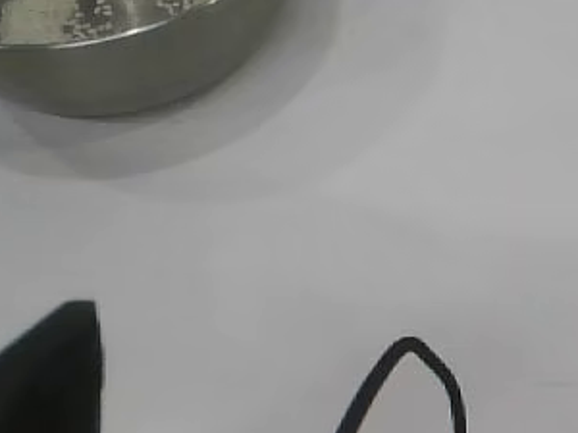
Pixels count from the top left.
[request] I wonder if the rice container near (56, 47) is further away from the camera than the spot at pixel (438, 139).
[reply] no
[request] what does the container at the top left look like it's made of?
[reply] shiny metal, likely steel
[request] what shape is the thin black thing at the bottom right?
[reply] It's a narrow arch, like an upside-down V with a rounded tip.
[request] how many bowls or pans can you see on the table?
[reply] just one
